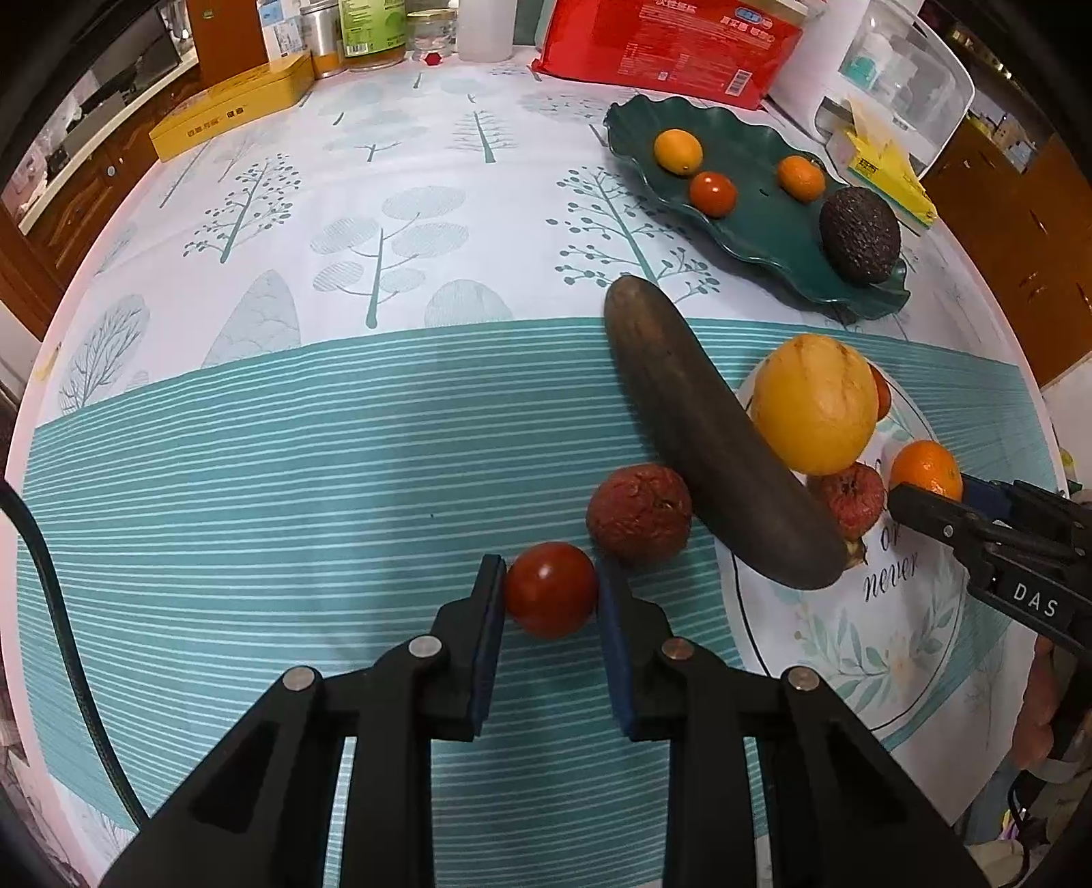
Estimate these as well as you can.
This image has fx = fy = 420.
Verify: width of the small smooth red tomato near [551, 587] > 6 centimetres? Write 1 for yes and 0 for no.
0
